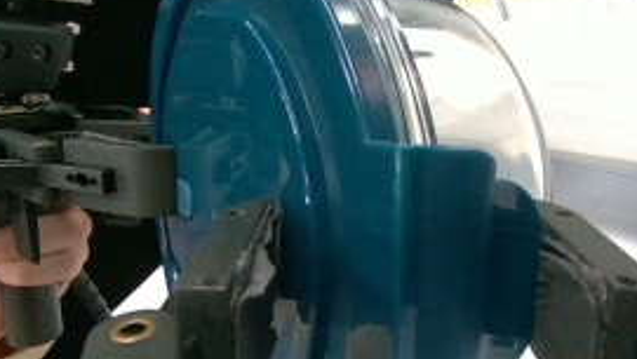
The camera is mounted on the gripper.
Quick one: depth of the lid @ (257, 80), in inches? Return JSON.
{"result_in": 4.1}
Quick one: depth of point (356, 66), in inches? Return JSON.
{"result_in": 3.0}
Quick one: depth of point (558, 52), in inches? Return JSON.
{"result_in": 15.6}
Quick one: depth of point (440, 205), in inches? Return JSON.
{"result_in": 2.7}
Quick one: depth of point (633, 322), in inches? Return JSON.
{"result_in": 2.5}
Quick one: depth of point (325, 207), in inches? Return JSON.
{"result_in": 3.3}
